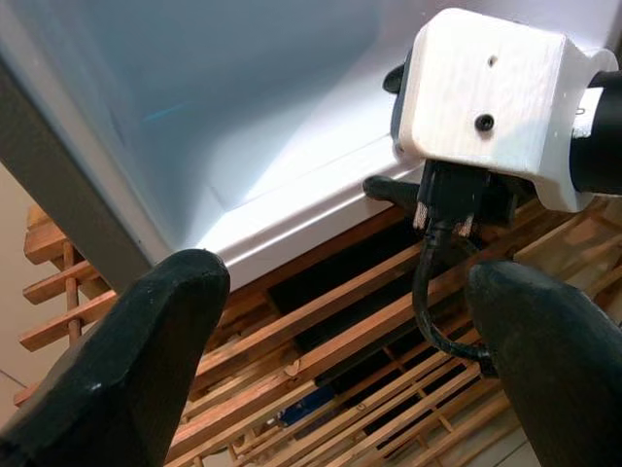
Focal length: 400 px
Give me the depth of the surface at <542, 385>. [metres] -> 0.073 m.
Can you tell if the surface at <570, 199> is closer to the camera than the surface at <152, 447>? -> No.
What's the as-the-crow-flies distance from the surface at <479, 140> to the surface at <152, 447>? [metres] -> 0.124 m.
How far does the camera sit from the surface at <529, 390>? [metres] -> 0.078 m.
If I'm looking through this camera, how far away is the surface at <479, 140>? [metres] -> 0.130 m.
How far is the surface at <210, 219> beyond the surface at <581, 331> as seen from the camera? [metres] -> 0.202 m.
